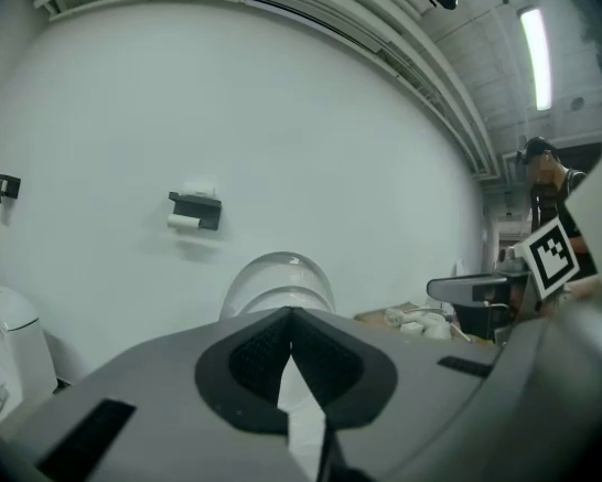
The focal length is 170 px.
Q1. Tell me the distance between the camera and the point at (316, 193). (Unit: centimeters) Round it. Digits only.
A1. 72

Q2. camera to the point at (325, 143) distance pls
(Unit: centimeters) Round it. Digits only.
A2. 74

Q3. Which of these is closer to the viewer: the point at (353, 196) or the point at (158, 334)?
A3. point at (158, 334)

